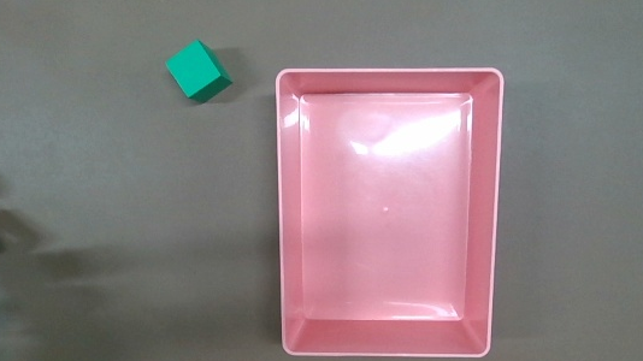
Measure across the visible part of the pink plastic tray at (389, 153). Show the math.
Physical span: about 32.4 cm
Edge pixels: (389, 70), (389, 354)
Span in the image = 354 - 70 = 284 px
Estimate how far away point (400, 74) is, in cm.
50.0
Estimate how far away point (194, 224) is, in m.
0.623
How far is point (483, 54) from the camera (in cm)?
57.4
